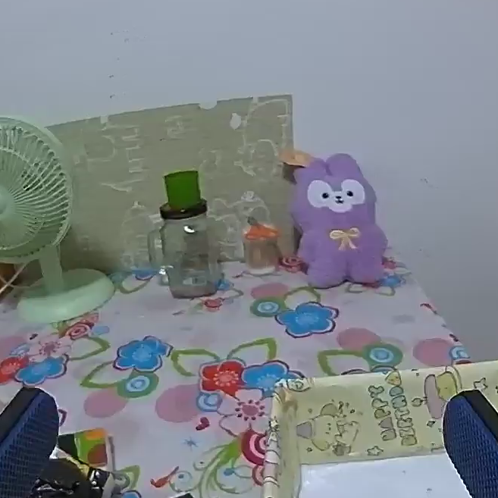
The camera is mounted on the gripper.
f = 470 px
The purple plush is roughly 11.9 cm across.
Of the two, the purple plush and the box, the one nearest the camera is the box.
